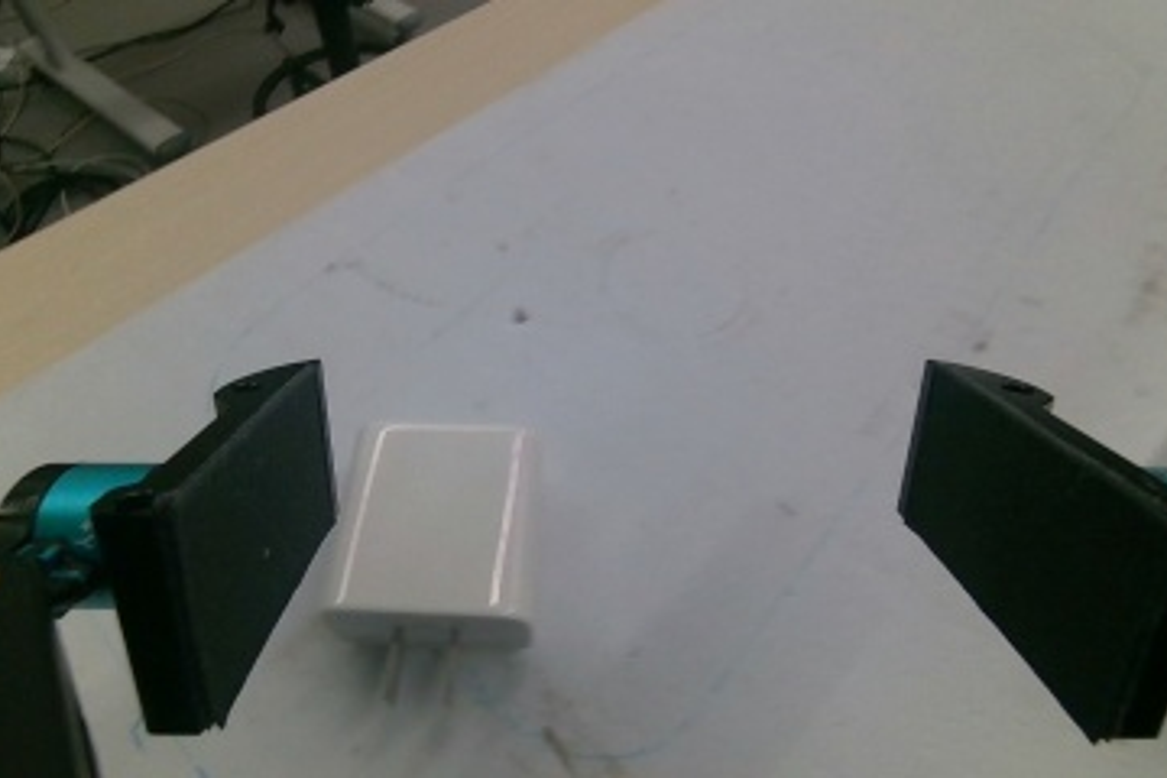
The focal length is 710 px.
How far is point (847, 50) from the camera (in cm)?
32.7
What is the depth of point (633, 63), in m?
0.317
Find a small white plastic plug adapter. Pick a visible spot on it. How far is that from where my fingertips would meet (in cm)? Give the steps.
Where the fingertips would meet: pixel (614, 435), depth ≈ 11.4 cm
Small white plastic plug adapter: pixel (439, 533), depth ≈ 15.7 cm
Ahead = object depth - fingertip depth = 15.7 - 11.4 = 4.3 cm
Right of the fingertips ≈ -3.5 cm
Down from the fingertips ≈ 2.5 cm
Total distance = √(ahead² + right² + down²) = √(4.3² + (-3.5)² + 2.5²) = 6.1 cm
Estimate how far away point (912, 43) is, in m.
0.332
